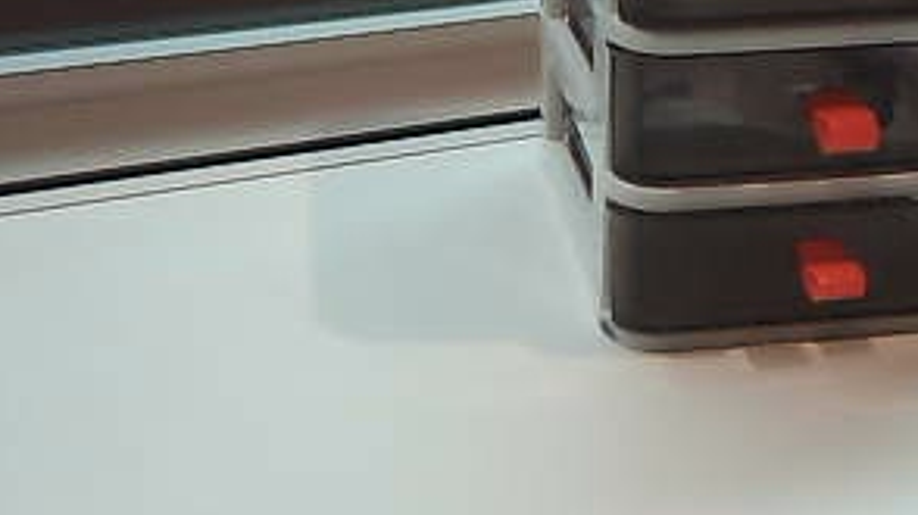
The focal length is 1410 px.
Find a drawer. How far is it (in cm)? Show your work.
Pixel: (900, 107)
Opposite edges: (819, 51), (823, 173)
Apparent size = √((823 - 819)² + (173 - 51)²) = 122 px
True size ≈ 3.7 cm
Distance from the camera = focal length · true size / apparent size = 1410 · 3.7 / 122 = 42.8 cm
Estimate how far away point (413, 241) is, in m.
0.522
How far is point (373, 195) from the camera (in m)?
0.555
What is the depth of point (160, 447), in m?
0.406
